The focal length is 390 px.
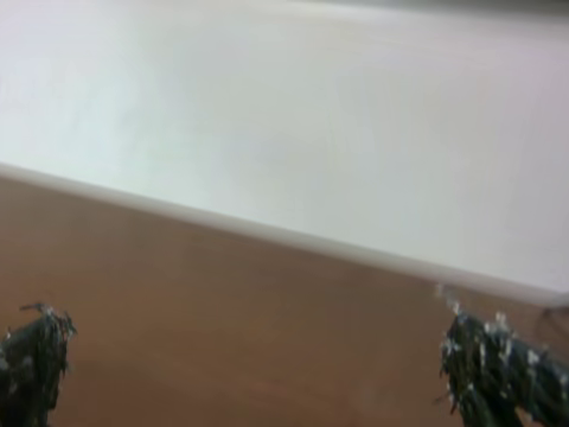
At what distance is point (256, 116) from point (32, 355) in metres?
0.554

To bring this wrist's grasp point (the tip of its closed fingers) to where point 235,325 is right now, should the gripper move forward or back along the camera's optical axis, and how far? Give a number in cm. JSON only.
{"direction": "forward", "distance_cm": 32.9}

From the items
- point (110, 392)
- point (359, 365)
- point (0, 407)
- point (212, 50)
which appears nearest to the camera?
point (0, 407)

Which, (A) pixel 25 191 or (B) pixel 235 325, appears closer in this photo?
(B) pixel 235 325

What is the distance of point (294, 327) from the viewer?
1.440ft

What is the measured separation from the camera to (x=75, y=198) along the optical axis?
25.97 inches

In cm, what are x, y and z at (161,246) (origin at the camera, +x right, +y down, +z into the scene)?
(-18.2, 4.8, 55.5)

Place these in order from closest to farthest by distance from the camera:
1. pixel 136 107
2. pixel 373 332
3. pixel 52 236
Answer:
pixel 373 332, pixel 52 236, pixel 136 107

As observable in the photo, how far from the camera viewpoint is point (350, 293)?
1.737ft

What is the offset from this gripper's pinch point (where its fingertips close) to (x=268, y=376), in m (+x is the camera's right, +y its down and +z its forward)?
(-0.006, 0.119, 0.269)

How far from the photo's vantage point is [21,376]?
0.074 metres

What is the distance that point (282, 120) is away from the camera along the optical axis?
594 mm

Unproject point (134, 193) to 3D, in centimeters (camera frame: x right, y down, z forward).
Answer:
(-27.8, -3.6, 68.7)

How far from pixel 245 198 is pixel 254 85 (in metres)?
0.182

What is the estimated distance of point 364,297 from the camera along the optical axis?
1.726ft

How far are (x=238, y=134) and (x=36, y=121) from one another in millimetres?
400

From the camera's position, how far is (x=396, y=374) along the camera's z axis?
401 millimetres

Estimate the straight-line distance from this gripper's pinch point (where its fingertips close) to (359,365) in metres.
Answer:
0.341

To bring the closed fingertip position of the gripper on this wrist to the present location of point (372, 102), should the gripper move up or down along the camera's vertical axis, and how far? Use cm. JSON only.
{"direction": "up", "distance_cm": 19.3}

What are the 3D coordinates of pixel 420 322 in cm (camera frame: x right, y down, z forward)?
(16.7, 13.5, 49.6)

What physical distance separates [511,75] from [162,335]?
53.5 centimetres

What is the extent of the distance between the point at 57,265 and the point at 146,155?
0.855 feet

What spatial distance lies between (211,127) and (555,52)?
47.0 cm

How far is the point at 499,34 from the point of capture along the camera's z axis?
51.2 centimetres

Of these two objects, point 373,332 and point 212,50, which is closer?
point 373,332

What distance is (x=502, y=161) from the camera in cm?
56.2

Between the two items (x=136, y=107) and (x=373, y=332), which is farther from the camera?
(x=136, y=107)
